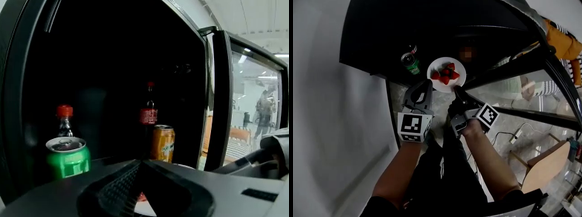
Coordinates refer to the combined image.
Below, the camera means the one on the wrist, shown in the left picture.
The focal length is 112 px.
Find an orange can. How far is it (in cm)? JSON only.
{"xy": [163, 143], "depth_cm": 26.1}
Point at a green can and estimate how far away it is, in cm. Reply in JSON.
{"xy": [68, 155], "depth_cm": 10.9}
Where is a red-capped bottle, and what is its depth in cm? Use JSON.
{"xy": [64, 122], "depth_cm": 17.2}
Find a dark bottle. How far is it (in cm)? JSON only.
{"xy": [150, 107], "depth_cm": 32.2}
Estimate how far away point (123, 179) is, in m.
0.078
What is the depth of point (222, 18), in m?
1.794
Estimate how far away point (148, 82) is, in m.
0.332
